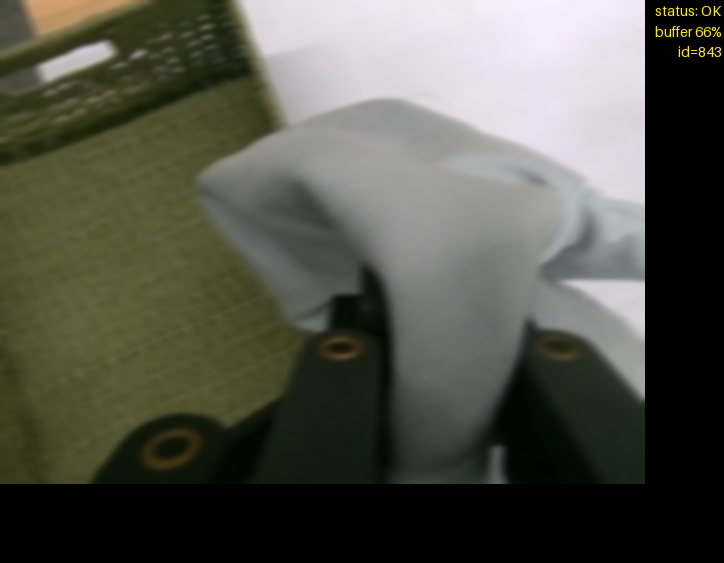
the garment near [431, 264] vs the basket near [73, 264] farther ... the basket
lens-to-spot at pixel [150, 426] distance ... 6.4 cm
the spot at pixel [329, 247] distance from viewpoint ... 12.9 cm
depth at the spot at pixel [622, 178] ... 41.0 cm
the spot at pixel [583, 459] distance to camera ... 5.2 cm
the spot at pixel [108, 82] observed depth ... 37.6 cm
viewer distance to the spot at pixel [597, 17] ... 42.5 cm
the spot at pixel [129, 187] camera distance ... 41.4 cm
